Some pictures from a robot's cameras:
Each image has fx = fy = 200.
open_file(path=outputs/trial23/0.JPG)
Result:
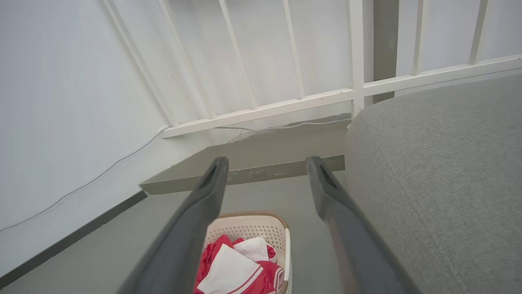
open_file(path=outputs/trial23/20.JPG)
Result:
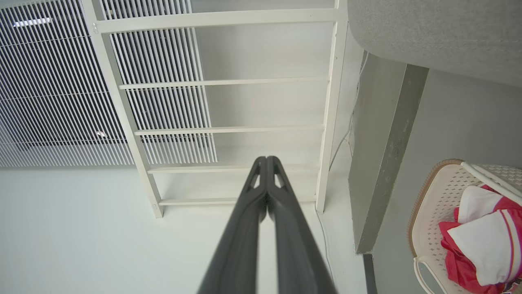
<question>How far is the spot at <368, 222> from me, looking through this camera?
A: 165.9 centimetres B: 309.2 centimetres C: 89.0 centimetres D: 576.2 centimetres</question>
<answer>C</answer>
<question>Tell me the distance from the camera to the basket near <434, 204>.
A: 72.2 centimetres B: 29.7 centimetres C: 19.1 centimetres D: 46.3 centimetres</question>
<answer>D</answer>
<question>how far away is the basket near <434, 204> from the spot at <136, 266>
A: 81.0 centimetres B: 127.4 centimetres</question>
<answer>B</answer>
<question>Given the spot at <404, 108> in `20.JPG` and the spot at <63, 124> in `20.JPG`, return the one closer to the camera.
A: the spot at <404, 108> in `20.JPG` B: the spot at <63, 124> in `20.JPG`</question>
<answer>A</answer>
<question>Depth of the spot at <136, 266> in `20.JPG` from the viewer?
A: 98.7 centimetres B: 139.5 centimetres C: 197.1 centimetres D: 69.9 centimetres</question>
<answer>A</answer>
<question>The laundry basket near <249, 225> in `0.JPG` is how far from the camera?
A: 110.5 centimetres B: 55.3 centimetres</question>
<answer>B</answer>
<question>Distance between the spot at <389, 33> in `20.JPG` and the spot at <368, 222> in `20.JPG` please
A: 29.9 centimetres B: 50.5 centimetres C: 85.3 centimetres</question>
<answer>C</answer>
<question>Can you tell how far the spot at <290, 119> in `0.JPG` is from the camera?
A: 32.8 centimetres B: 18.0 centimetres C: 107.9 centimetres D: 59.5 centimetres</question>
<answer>C</answer>
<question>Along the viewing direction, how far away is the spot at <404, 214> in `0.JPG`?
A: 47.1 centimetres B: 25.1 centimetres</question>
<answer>B</answer>
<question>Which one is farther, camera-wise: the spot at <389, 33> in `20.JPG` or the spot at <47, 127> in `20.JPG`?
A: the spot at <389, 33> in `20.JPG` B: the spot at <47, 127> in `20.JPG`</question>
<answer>B</answer>
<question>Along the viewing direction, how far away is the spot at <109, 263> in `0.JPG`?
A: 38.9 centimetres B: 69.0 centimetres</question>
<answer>B</answer>
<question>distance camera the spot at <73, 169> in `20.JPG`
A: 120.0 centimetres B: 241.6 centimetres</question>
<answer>A</answer>
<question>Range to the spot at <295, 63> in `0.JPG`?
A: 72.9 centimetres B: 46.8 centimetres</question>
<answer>A</answer>
